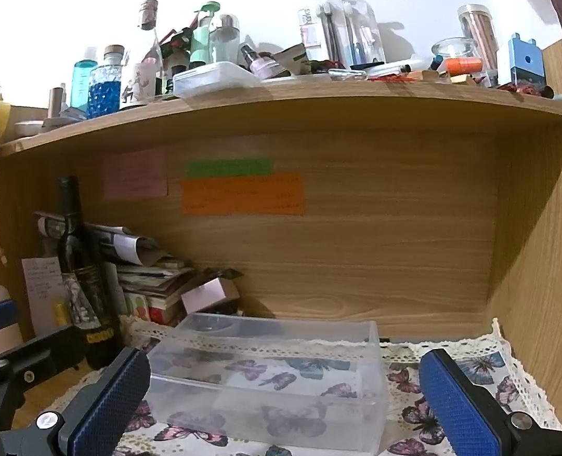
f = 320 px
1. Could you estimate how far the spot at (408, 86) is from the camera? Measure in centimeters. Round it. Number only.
25
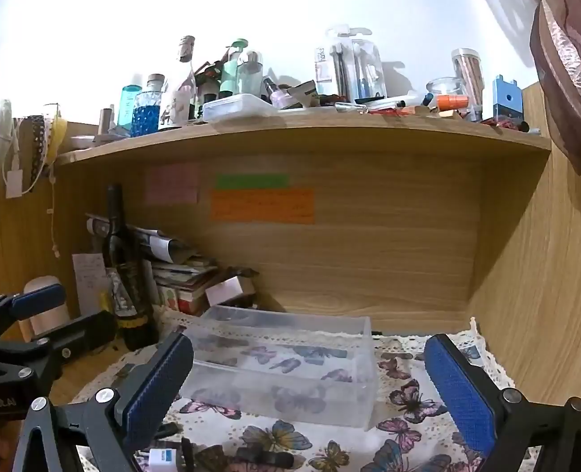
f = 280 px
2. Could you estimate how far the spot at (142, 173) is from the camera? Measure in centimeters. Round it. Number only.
56
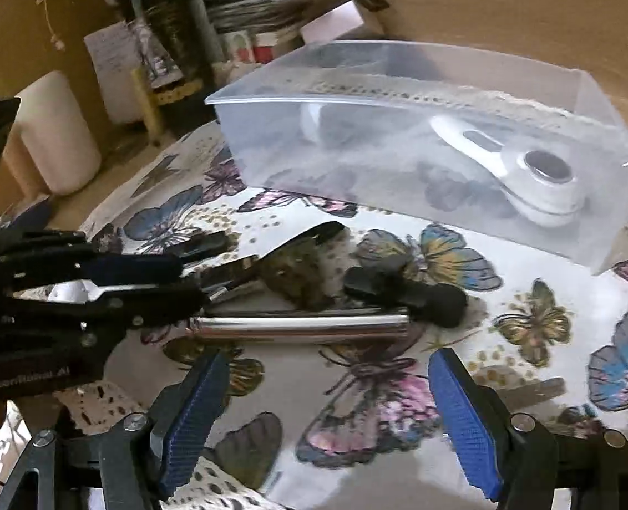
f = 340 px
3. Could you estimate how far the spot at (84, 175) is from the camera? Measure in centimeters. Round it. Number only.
35
